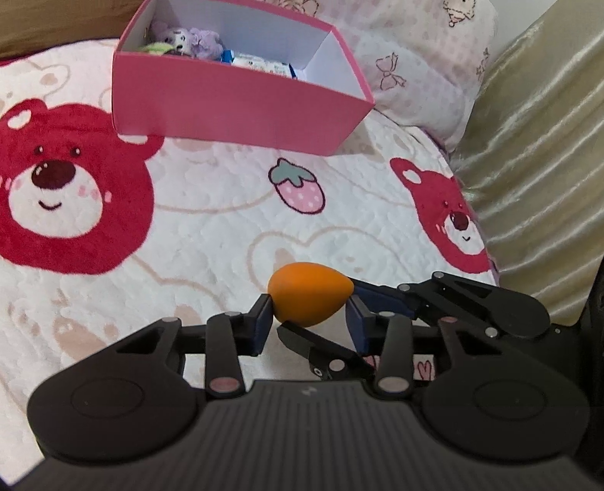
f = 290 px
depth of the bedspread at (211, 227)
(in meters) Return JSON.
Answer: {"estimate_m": 0.258}
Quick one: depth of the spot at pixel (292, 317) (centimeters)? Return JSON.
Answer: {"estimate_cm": 15.1}
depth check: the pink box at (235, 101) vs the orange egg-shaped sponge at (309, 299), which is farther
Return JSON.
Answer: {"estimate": "pink box"}
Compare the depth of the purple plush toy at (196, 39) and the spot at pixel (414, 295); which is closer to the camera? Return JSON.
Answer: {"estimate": "spot at pixel (414, 295)"}
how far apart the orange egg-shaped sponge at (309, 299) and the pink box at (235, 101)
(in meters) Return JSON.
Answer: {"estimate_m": 0.212}
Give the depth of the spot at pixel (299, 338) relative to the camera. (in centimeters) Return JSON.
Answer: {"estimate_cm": 14.0}
